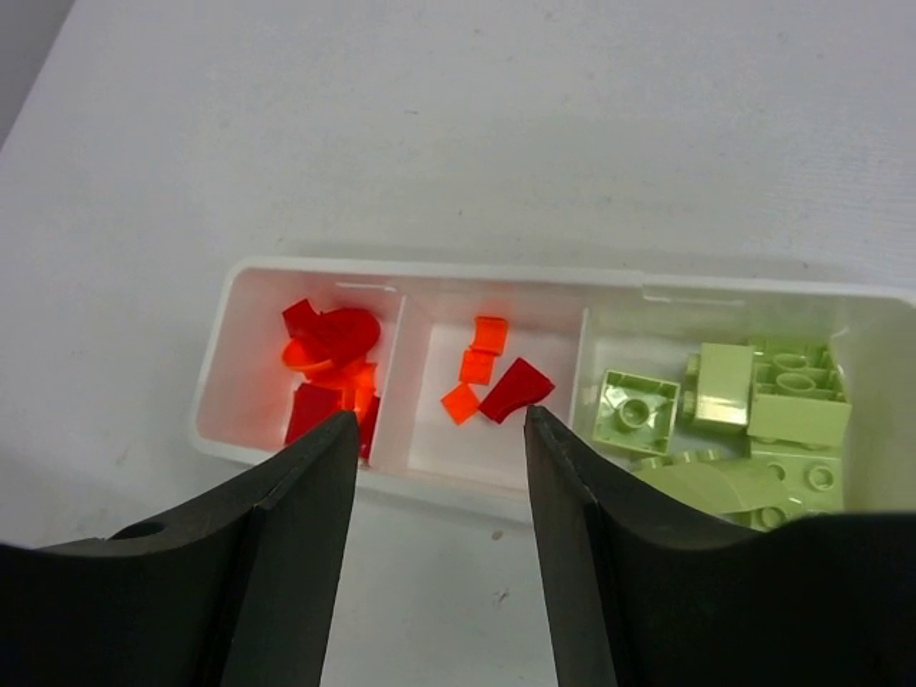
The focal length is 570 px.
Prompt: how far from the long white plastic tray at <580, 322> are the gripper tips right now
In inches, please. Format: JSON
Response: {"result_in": 5.2}

